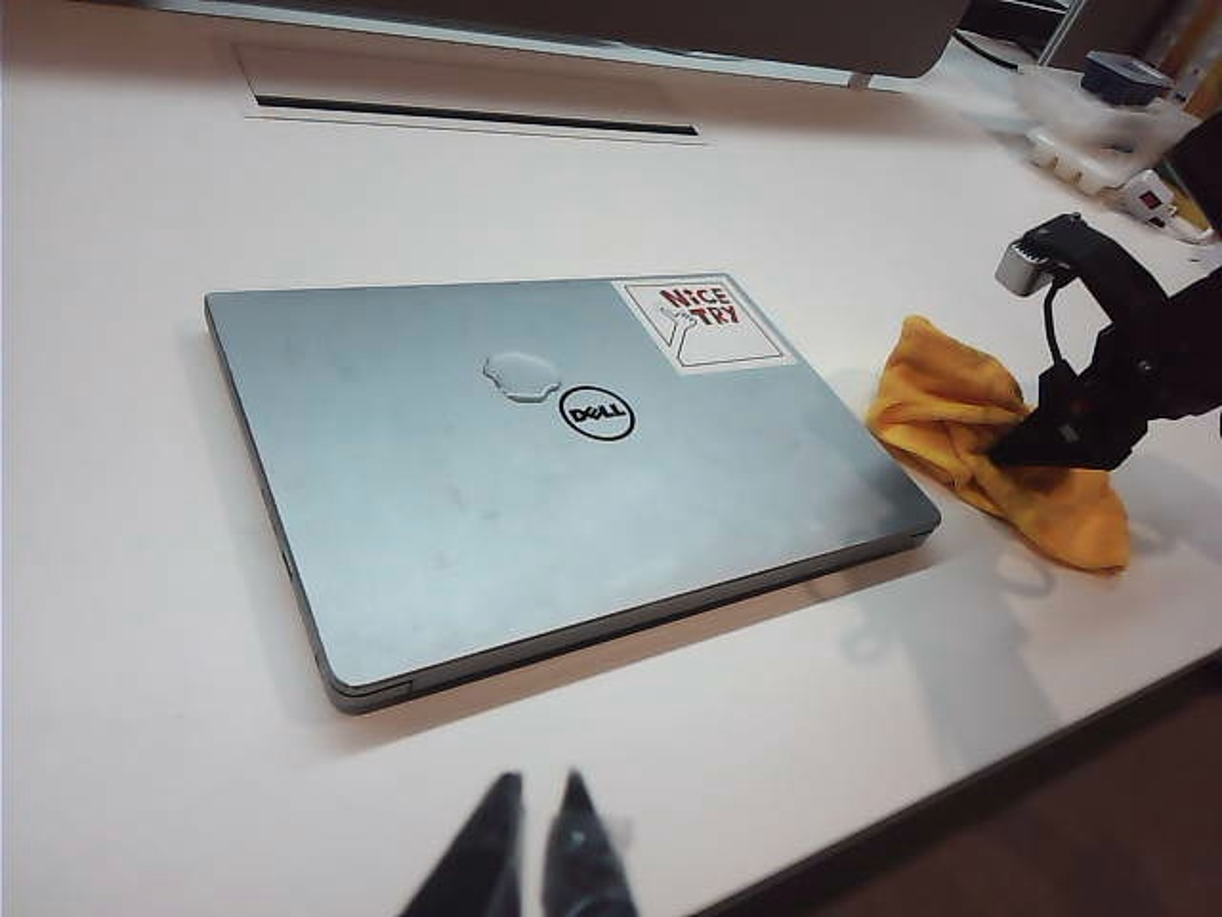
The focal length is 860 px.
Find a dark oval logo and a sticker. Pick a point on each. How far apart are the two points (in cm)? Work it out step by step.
Dark oval logo: pixel (596, 411), depth ≈ 44.3 cm
Sticker: pixel (701, 323), depth ≈ 53.1 cm
Offset in the image plane ≈ 8.5 cm
Depth offset = 53.1 − 44.3 = 8.8 cm
Distance = √(offset in the image plane² + depth offset²) = √(8.5² + 8.8²) = 12.2 cm
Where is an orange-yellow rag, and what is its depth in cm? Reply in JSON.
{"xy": [948, 400], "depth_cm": 53.1}
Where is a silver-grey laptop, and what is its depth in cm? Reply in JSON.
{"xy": [516, 472], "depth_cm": 39.6}
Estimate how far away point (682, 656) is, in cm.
37.7
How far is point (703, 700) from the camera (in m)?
0.365
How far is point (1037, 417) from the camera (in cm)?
48.4
